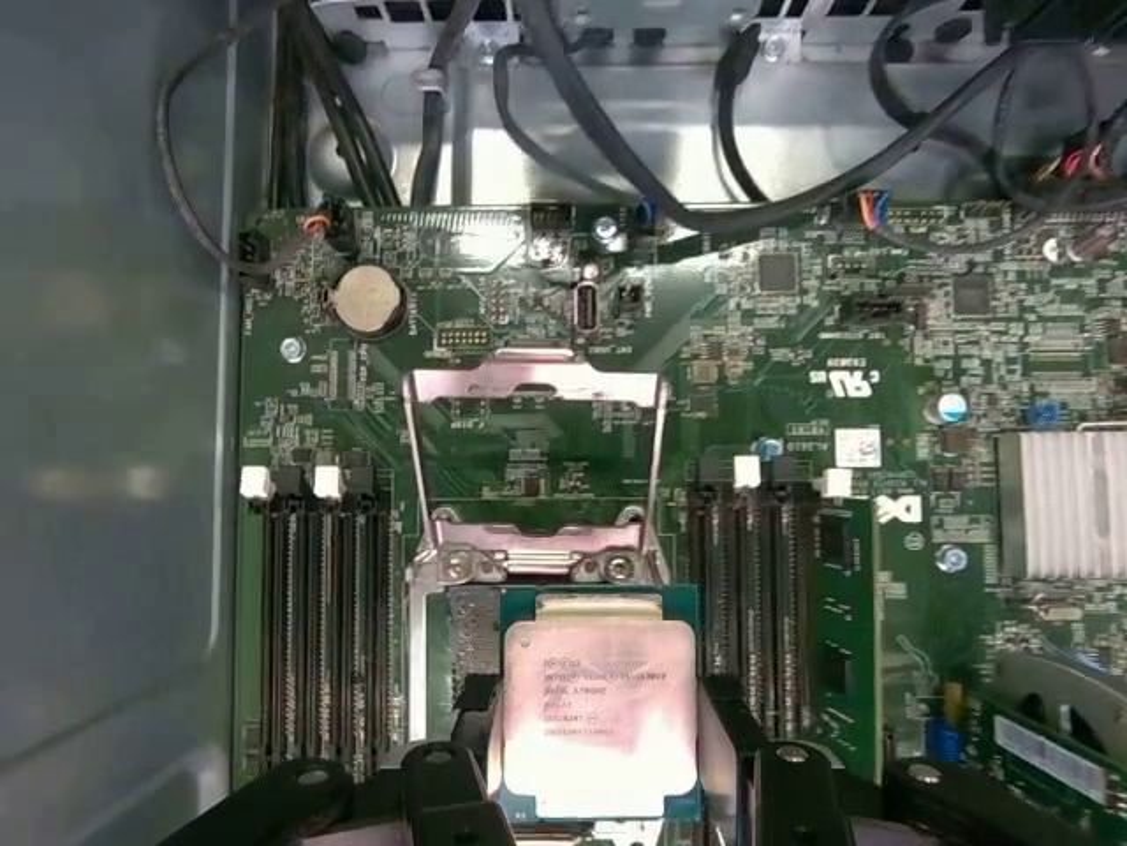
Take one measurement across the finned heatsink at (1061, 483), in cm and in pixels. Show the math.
True size ≈ 4.2 cm
Endpoints: (1061, 430), (1061, 578)
Size in the image = 578 − 430 = 148 px
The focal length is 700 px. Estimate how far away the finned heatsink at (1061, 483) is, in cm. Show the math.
Depth = focal length × true size / size in the image = 700 × 4.2 / 148 = 19.9 cm
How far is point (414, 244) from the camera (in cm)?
21.3
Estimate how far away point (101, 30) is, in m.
0.15
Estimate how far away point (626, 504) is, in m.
0.21
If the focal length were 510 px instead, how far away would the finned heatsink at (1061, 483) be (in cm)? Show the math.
Depth = focal length × true size / size in the image = 510 × 4.2 / 148 = 14.5 cm
